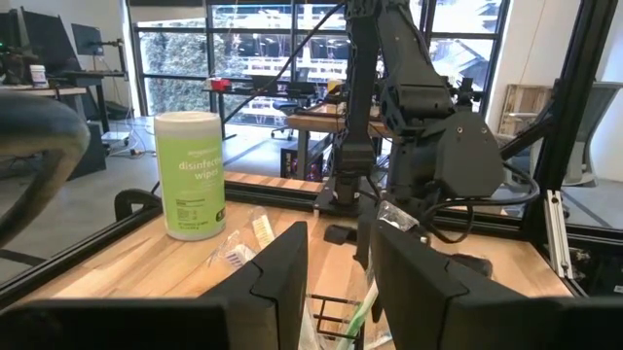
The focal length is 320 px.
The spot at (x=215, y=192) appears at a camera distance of 22 in.
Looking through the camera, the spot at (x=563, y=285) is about 19 in away.
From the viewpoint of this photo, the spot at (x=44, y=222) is 92 in away.
